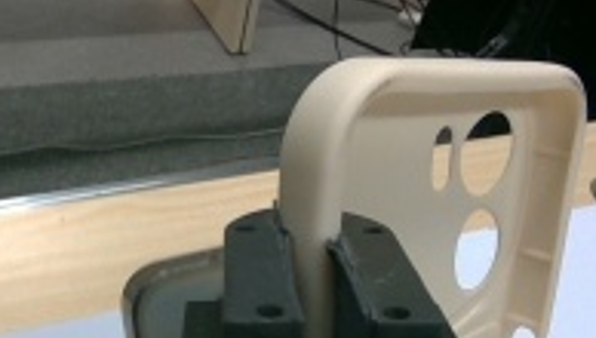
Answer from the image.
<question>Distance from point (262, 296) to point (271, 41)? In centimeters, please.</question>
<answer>It's about 186.3 cm.</answer>
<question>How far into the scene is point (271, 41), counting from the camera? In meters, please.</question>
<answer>Approximately 1.907 m.</answer>
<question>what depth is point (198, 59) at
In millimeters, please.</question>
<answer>Estimated at 1767 mm.</answer>
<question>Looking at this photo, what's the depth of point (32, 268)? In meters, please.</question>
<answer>The depth is 0.339 m.</answer>
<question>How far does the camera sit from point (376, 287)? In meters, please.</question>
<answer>I'd say 0.087 m.</answer>
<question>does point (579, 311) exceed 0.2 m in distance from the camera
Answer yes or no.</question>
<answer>Yes.</answer>
